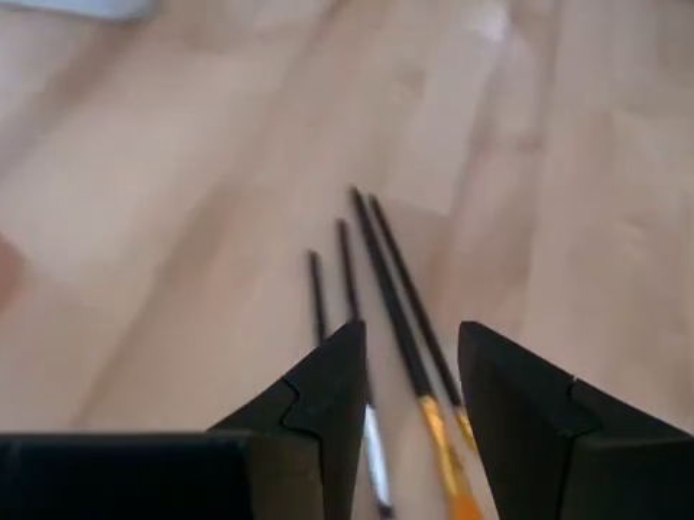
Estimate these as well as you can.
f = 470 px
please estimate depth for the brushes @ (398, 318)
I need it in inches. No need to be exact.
~9 inches
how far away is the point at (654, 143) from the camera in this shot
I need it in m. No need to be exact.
~0.32 meters
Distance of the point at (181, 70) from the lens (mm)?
~330 millimeters
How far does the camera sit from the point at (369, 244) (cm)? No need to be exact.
~26 centimeters
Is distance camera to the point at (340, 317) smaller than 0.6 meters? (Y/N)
Y
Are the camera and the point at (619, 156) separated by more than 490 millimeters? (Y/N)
N
